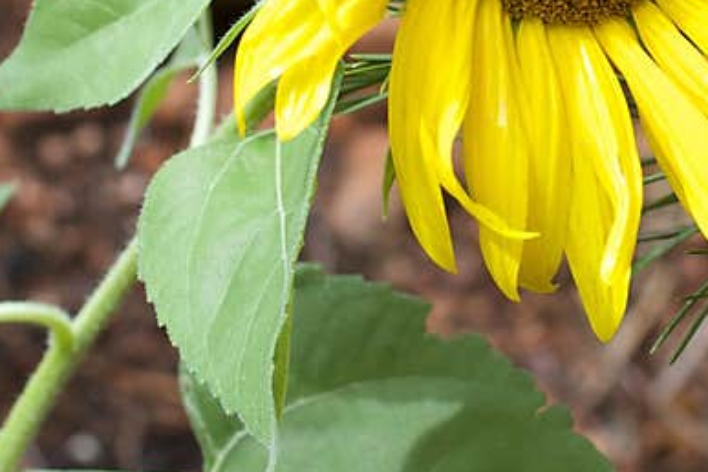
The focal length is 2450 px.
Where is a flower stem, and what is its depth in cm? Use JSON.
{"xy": [74, 343], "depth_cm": 45.7}
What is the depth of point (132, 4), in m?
0.429
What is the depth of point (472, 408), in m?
0.481
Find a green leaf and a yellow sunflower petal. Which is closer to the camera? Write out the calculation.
Green leaf: pixel (399, 412), depth ≈ 47.9 cm
Yellow sunflower petal: pixel (418, 99), depth ≈ 38.6 cm
Compare the depths: 38.6 < 47.9
Closer: yellow sunflower petal
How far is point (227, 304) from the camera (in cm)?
39.7
